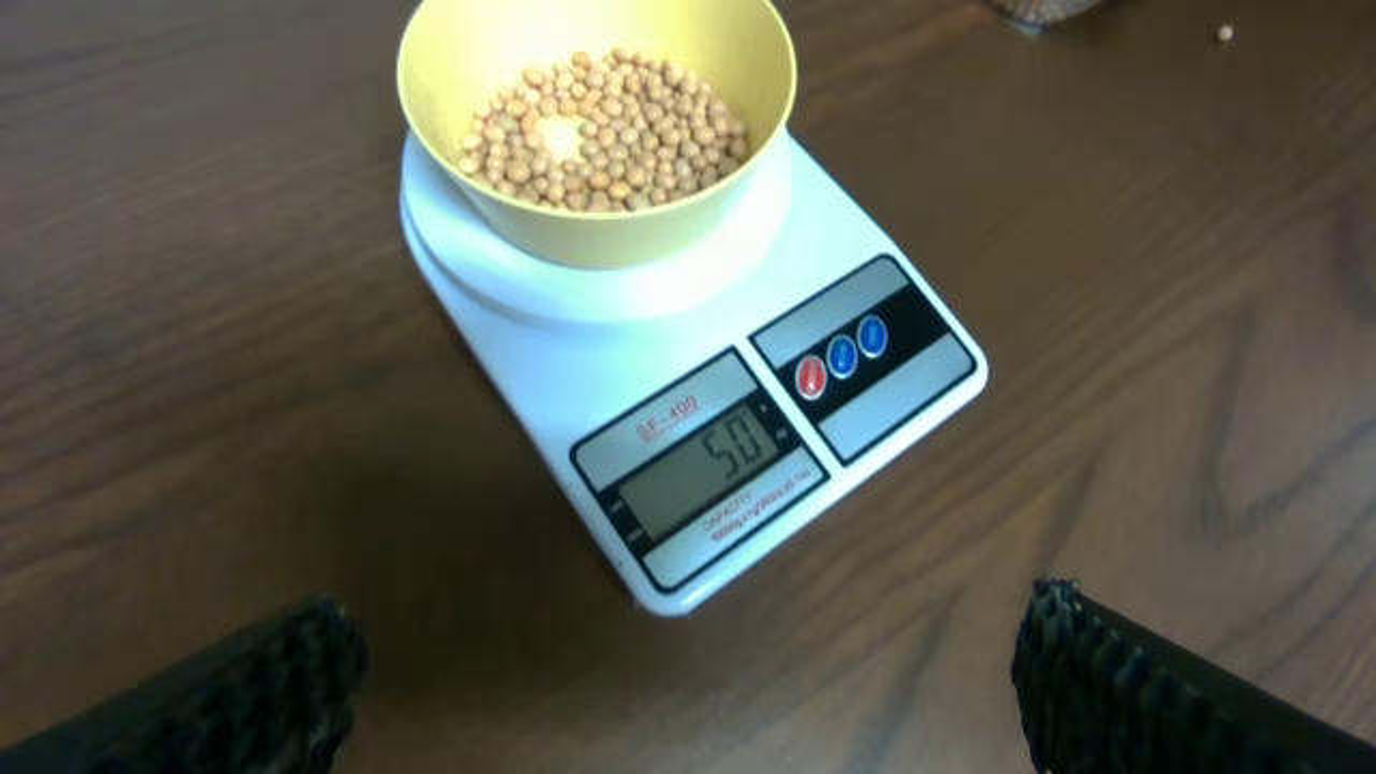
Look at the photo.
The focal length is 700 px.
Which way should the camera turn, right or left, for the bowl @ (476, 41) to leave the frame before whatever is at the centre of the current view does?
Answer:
right
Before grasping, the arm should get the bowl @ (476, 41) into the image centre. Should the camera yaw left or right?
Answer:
left
